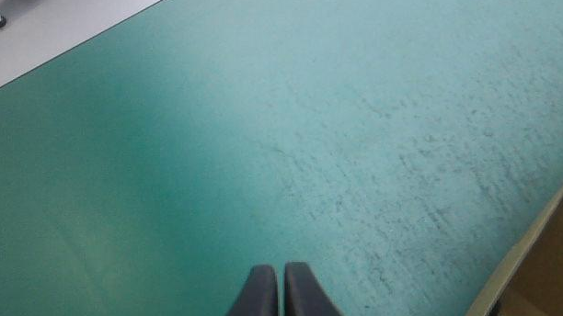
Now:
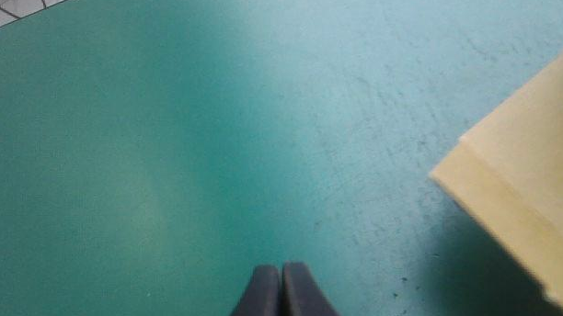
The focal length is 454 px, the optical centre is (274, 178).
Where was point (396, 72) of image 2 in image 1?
[306, 138]
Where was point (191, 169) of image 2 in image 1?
[130, 261]
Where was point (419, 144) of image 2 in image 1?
[337, 204]
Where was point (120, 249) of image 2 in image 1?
out of view
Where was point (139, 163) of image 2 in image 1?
[76, 263]
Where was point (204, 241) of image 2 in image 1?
out of view
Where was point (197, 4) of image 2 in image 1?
[109, 92]
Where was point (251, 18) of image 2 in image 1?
[165, 101]
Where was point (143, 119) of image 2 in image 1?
[73, 218]
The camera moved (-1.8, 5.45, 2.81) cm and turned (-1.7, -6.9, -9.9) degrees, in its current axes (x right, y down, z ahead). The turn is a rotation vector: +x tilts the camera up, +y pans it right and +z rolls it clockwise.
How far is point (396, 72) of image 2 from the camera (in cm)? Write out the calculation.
In image 1: (306, 138)
Lens distortion: small
With the camera's turn undone = (306, 138) rotated by (1.7, 6.9, 9.9) degrees = (369, 135)
Shift in y = 135 - 72 = 63 px
Pixels from centre = 135 - 178 = -43 px
Depth = (focal length * move down - pixels from centre * move ahead) / shift = (454 * 5.45 - (-43) * 2.81) / 63 = (2474.3 - (-120.83)) / 63 = 2595.13 / 63 = 41.2 cm
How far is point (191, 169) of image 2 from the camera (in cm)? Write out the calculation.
In image 1: (130, 261)
Lens distortion: small
With the camera's turn undone = (130, 261) rotated by (1.7, 6.9, 9.9) degrees = (178, 224)
Shift in y = 224 - 169 = 55 px
Pixels from centre = 224 - 178 = 46 px
Depth = (focal length * move down - pixels from centre * move ahead) / shift = (454 * 5.45 - 46 * 2.81) / 55 = (2474.3 - 129.26) / 55 = 2345.04 / 55 = 42.6 cm
